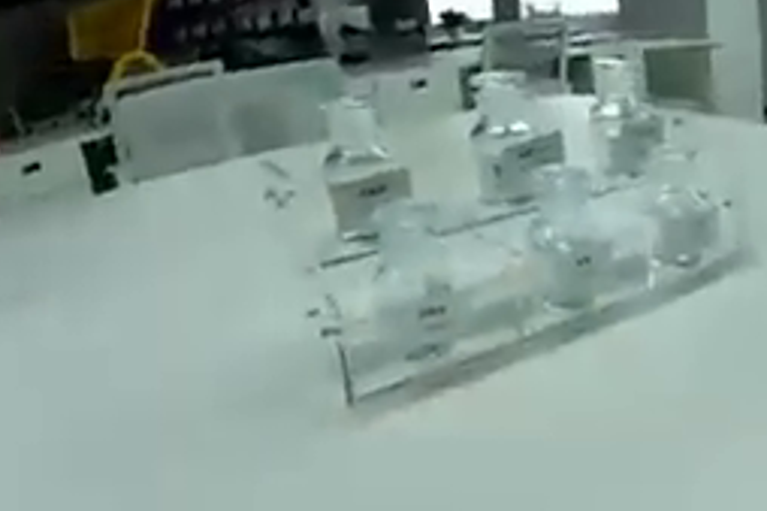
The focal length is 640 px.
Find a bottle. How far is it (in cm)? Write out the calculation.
Position in the image: (366, 179)
Edges: (347, 97), (376, 215)
Size in pixels = sqrt((376 - 347)**2 + (215 - 97)**2) = 122 px
Physical size ~ 7.5 cm
Depth = focal length * physical size / size in pixels = 640 * 7.5 / 122 = 39.3 cm
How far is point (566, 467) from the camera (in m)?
0.277
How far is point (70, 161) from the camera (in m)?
2.197
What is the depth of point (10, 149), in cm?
234.4
